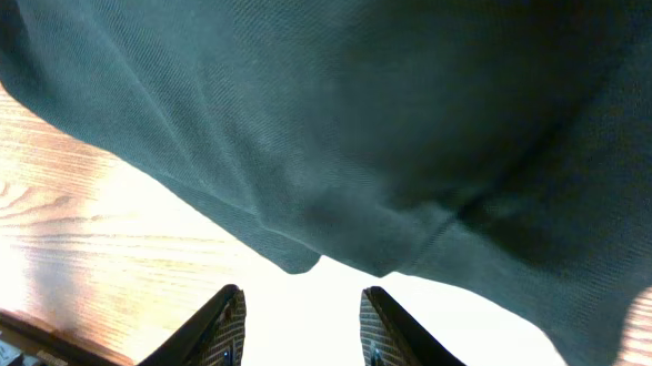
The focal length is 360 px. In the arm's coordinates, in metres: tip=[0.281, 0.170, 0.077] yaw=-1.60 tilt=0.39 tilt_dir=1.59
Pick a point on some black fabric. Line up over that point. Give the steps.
Black fabric: pixel (399, 120)
Going straight down, the gripper lands at: (370, 179)
Offset right in the picture ≈ 0.009 m
Offset up in the picture ≈ 0.028 m
Picture right, in the arm's axes = (cos(yaw), sin(yaw)) = (cos(-1.60), sin(-1.60)) = (-0.029, -1.000)
Picture up, in the arm's axes = (-sin(yaw), cos(yaw)) = (1.000, -0.029)
Move = offset right × picture right + offset up × picture up = 0.009 × (-0.029, -1.000) + 0.028 × (1.000, -0.029) = (0.028, -0.010) m
Target = tip + move = (0.281, 0.170) + (0.028, -0.010) = (0.309, 0.160) m
Length of the move = √(0.028² + (-0.010)²) = 0.030 m
Lined up before moving (within 0.02 m)? 0.030 ≥ 0.02, so no
